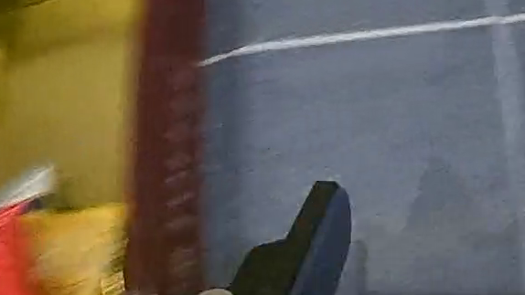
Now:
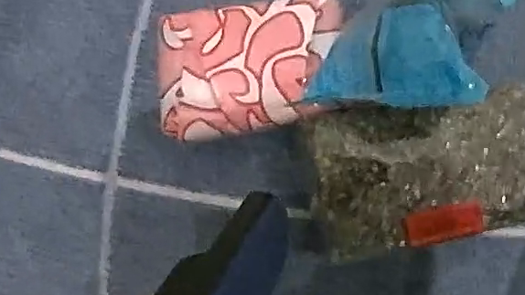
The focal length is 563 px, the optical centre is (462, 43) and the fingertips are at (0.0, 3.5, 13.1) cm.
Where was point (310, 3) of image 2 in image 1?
out of view
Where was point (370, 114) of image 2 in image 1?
out of view
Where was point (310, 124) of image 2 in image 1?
out of view
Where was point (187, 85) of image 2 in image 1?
out of view
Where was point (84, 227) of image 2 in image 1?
[477, 63]
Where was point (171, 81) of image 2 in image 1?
out of view
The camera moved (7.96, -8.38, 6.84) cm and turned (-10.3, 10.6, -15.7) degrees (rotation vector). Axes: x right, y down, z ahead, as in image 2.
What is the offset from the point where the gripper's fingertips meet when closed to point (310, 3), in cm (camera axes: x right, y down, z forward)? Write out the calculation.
Same point in image 1: out of view, so can't triangulate
Depth ≈ 13.5 cm
Right of the camera = (x − centre x) × depth ÷ focal length = (310 − 462) × 13.5 ÷ 563 = -3.6 cm
Down from the camera = (y − centre y) × depth ÷ focal length = (3 − 43) × 13.5 ÷ 563 = -1.0 cm
From the fingertips = (right, down, depth) − fingertips = (-3.6, -1.0, 13.5) − (0.0, 3.5, 13.1) = (-3.6, -4.5, 0.4) cm
Between the fingers? no
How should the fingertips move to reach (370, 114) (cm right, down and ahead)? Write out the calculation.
Same point in image 1: out of view, so can't triangulate
Depth ≈ 13.0 cm
Right of the camera = (x − centre x) × depth ÷ focal length = (370 − 462) × 13.0 ÷ 563 = -2.1 cm
Down from the camera = (y − centre y) × depth ÷ focal length = (114 − 43) × 13.0 ÷ 563 = 1.6 cm
From the fingertips = (right, down, depth) − fingertips = (-2.1, 1.6, 13.0) − (0.0, 3.5, 13.1) = (-2.1, -1.9, -0.1) cm
Between the fingers? maybe
